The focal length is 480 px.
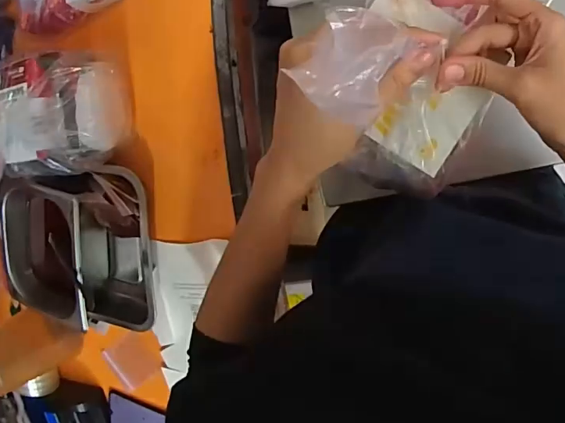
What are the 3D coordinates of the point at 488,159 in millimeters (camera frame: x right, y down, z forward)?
(214, -52, 469)

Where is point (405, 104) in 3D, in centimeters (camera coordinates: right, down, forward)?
(8.7, -7.6, 32.7)

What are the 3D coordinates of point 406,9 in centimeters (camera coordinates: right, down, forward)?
(8.6, -14.7, 32.0)

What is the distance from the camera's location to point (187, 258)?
607 mm

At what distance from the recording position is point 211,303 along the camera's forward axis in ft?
1.310

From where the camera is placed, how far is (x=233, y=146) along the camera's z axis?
0.556 m

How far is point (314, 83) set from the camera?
0.236 metres

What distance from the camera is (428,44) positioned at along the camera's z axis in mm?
277

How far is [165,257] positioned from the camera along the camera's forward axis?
61.6 centimetres

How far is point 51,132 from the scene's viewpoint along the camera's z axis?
1.647 ft

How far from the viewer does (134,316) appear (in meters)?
0.696

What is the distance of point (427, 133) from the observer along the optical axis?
0.327 meters
